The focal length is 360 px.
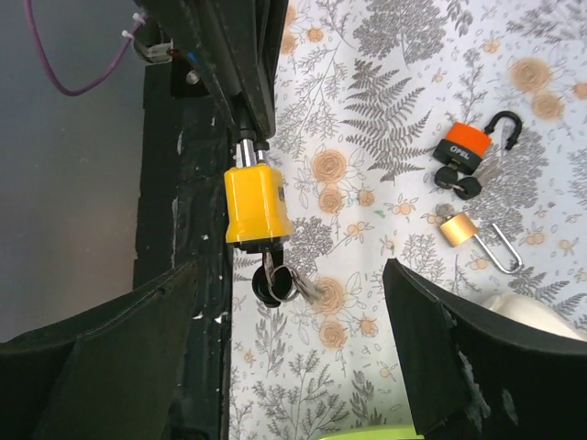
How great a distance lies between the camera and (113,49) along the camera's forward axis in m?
0.516

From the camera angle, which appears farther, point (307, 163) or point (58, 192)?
point (58, 192)

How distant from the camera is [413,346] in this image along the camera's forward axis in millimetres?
114

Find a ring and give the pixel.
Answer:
[275, 280]

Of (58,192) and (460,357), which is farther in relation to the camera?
(58,192)

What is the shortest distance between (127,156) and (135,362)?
0.446 metres

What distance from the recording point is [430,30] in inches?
16.46

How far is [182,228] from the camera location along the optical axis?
0.444 m

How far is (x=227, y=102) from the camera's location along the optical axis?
16.8cm

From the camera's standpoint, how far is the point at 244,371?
0.397m

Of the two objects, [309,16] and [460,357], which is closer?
[460,357]

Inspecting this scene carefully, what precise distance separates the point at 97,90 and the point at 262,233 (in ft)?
1.580

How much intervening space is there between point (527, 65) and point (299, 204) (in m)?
0.292

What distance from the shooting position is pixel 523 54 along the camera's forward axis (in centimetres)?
39.1

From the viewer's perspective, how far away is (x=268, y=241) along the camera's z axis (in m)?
0.161

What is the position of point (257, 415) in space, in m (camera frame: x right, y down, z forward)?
(-0.040, 0.207, 0.387)

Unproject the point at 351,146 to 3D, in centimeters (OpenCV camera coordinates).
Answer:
(6.7, -9.0, 41.5)

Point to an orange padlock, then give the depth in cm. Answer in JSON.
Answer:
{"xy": [463, 148], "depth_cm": 36.4}

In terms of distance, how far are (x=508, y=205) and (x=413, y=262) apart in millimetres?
113

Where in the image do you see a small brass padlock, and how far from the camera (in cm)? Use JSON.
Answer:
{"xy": [456, 228], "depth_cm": 36.4}
